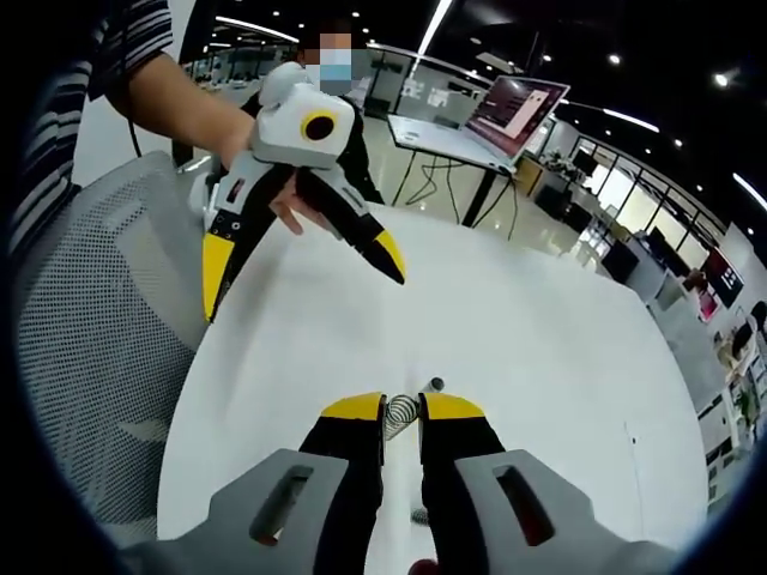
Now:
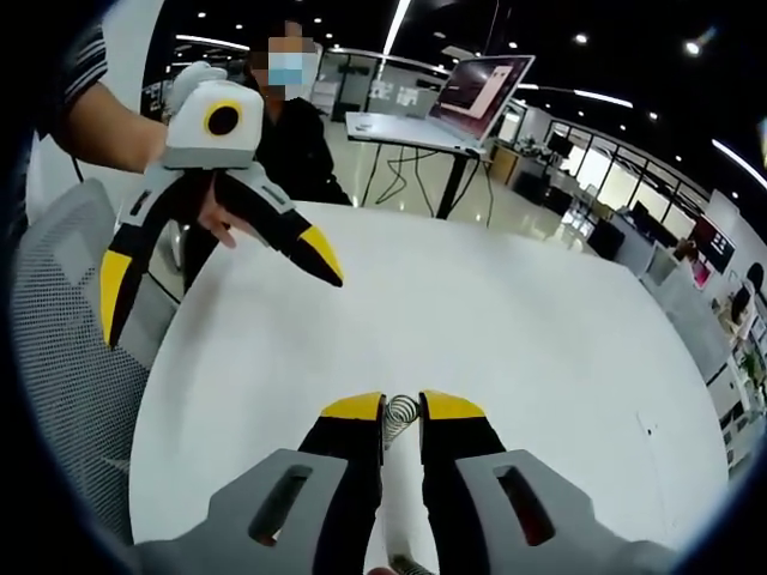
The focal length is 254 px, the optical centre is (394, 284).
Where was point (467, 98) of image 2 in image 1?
[504, 117]
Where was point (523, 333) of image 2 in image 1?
[535, 339]
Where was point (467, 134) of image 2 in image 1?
[501, 152]
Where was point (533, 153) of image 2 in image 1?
[558, 168]
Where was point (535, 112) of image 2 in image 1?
[563, 126]
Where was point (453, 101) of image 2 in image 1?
[490, 117]
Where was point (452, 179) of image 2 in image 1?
[481, 189]
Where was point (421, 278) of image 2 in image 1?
[453, 282]
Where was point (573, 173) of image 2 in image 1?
[595, 191]
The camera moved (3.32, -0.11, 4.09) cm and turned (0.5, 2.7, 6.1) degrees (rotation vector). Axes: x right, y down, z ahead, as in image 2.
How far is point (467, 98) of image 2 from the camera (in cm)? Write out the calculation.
In image 1: (504, 117)
Lens distortion: too large to triangulate
Depth: about 45.8 cm
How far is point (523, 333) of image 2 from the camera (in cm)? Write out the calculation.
In image 1: (535, 339)
Lens distortion: too large to triangulate
Depth: about 28.6 cm
